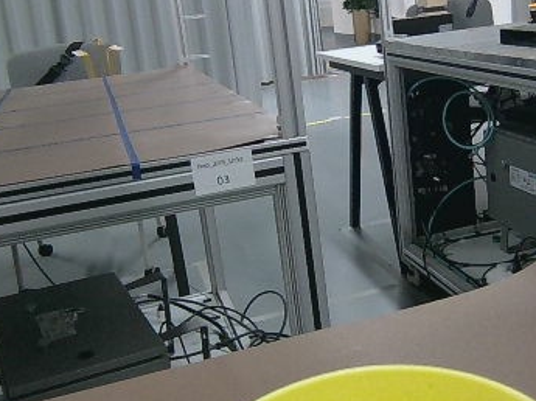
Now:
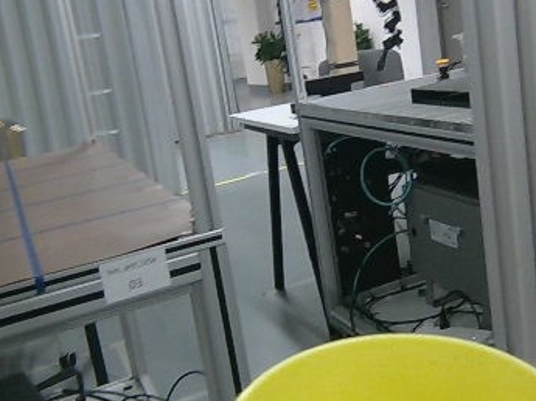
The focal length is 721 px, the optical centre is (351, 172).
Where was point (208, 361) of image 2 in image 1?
[287, 262]
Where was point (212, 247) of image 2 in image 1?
[295, 153]
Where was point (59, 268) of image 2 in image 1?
[154, 158]
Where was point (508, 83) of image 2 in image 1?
out of view
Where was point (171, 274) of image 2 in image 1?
[256, 174]
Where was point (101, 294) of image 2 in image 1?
[192, 186]
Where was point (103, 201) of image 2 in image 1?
[195, 110]
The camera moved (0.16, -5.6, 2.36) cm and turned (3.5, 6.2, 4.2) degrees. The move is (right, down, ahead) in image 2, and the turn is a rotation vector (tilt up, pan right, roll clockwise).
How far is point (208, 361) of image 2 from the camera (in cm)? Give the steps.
Match in image 1: (287, 262)
Lens distortion: small
Without the rotation = (287, 262) rotated by (-3.5, -6.2, -4.2) degrees = (215, 316)
Shift in y = 316 - 361 = -45 px
Pixels from centre = 316 - 172 = 144 px
Depth = (focal length * move down - pixels from centre * move ahead) / shift = (721 * (-5.6) - 144 * 2.36) / (-45) = (-4037.6 - 339.84) / (-45) = -4377.44 / (-45) = 97.3 cm
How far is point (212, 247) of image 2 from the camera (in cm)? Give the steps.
Match in image 1: (295, 153)
Lens distortion: small
Without the rotation = (295, 153) rotated by (-3.5, -6.2, -4.2) degrees = (216, 204)
Shift in y = 204 - 247 = -43 px
Pixels from centre = 204 - 172 = 32 px
Depth = (focal length * move down - pixels from centre * move ahead) / shift = (721 * (-5.6) - 32 * 2.36) / (-43) = (-4037.6 - 75.52) / (-43) = -4113.12 / (-43) = 95.7 cm
